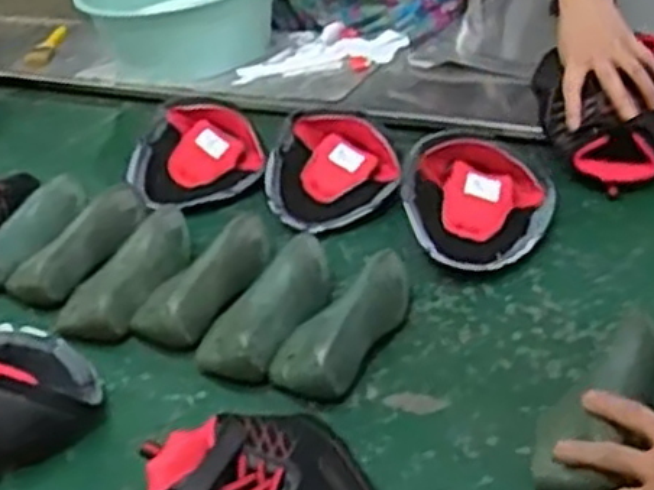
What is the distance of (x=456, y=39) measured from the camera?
1419 millimetres

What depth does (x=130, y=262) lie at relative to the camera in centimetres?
99.1

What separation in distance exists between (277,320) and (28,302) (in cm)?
28.9

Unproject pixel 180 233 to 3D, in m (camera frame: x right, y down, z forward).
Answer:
(-0.154, -0.012, 1.044)

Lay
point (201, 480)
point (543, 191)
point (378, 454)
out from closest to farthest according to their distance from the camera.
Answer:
point (201, 480), point (378, 454), point (543, 191)

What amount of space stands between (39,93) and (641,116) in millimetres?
961

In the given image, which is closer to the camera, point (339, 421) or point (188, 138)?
point (339, 421)

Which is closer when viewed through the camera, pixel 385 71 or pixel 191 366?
pixel 191 366

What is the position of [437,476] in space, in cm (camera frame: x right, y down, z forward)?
(8.4, 17.5, 75.7)

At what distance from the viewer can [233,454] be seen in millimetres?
723

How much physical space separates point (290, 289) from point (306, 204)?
8.89 inches

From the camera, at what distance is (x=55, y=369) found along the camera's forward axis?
926 millimetres

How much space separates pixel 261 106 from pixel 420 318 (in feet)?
1.903

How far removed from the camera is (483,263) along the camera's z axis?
99.1 centimetres

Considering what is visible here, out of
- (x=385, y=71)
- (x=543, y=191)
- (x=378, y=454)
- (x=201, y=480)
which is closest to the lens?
(x=201, y=480)

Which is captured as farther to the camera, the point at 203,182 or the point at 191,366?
the point at 203,182

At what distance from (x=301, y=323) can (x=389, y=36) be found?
0.717 metres

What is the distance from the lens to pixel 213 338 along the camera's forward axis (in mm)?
908

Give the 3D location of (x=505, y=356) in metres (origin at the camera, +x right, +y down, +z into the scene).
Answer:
(0.156, 0.097, 0.875)

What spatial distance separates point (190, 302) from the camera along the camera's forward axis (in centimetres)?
93.8

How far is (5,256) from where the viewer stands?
3.464ft

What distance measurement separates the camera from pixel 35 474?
31.27 inches

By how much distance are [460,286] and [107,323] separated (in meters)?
0.339
